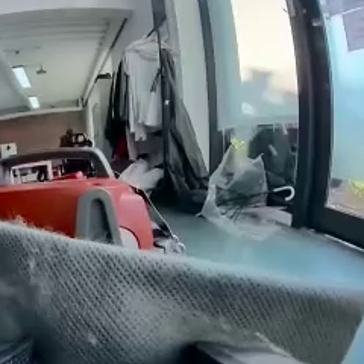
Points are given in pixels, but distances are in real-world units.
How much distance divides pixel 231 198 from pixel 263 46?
113.4cm

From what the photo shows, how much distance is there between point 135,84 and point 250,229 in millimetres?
1416

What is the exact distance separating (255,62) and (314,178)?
3.136ft

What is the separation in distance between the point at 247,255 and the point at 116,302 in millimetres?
1073

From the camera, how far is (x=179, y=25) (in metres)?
2.01

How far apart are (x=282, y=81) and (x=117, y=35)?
3.04 metres

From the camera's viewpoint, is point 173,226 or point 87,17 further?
point 87,17

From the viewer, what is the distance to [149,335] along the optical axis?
0.233 feet

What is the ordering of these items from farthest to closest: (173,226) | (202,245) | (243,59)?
1. (243,59)
2. (173,226)
3. (202,245)

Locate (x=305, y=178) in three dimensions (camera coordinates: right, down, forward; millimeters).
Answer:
(736, -41, 1386)

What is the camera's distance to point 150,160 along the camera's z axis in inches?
83.43

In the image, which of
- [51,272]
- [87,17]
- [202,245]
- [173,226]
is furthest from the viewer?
[87,17]

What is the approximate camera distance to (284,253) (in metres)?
1.07

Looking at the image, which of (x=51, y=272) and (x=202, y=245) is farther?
(x=202, y=245)

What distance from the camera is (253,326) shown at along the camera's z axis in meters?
0.09

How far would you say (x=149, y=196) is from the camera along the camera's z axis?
2.03 metres

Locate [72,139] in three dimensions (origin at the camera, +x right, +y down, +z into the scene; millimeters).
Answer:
(-1947, -859, 3894)

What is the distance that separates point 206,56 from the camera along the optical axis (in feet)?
7.11

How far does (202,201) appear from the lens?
1.67 metres

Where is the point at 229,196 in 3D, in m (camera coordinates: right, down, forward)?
(0.309, 0.088, 1.528)

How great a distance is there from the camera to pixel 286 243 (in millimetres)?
1192

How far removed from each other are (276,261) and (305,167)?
65.6 cm

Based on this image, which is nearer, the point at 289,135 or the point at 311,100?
the point at 311,100
